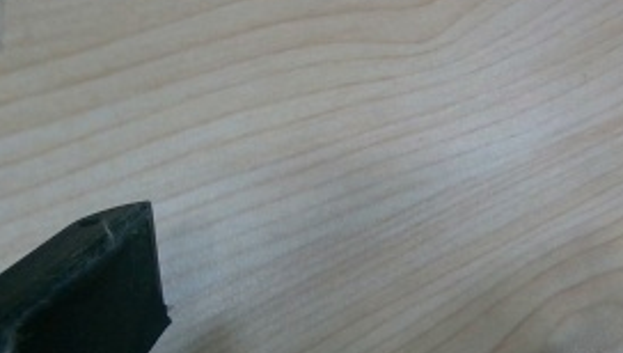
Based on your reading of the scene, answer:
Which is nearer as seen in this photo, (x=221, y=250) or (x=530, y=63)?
(x=221, y=250)

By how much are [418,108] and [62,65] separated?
0.104 m

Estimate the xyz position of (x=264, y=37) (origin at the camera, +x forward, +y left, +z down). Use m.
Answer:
(0.157, 0.014, -0.042)

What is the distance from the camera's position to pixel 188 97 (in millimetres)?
146

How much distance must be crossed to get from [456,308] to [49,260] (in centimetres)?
8.4

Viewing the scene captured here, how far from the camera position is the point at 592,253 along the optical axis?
11.9cm

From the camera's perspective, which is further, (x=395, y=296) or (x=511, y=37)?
(x=511, y=37)

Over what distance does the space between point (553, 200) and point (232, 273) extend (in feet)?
0.279

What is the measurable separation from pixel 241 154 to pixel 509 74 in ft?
0.276

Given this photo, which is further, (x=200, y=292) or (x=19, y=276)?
(x=200, y=292)

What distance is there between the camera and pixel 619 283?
0.378 ft

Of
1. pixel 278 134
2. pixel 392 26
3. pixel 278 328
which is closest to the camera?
pixel 278 328

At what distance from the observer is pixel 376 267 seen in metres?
0.119

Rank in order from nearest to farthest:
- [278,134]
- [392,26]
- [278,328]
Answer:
[278,328] → [278,134] → [392,26]

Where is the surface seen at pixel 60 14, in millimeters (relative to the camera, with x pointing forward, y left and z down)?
(163, 77, -50)

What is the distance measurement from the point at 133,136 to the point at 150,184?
0.64 inches

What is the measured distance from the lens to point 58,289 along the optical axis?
2.58 inches

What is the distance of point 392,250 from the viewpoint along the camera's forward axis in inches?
4.77

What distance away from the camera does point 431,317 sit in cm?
11.3

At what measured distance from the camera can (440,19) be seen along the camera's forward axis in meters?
0.161

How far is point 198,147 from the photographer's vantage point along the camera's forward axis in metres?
0.137

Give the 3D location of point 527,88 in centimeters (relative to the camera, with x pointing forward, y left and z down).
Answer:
(14.6, -6.5, -2.7)
